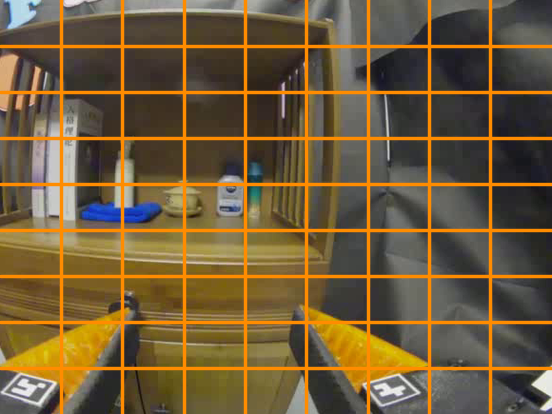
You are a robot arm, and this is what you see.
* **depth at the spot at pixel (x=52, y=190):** 48.9 cm
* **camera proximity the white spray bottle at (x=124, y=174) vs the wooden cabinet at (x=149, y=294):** The wooden cabinet
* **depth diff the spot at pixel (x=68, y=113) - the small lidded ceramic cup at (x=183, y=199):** -15.9 cm
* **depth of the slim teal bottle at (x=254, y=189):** 71.3 cm
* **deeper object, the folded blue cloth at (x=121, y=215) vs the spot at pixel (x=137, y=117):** The spot at pixel (x=137, y=117)
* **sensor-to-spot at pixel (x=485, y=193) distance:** 69.8 cm
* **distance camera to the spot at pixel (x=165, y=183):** 68.6 cm
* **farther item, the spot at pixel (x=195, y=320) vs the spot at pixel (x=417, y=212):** The spot at pixel (x=417, y=212)
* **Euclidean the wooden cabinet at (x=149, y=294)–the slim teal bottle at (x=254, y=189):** 40.7 cm
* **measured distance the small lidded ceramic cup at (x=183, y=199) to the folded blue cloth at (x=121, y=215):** 13.9 cm
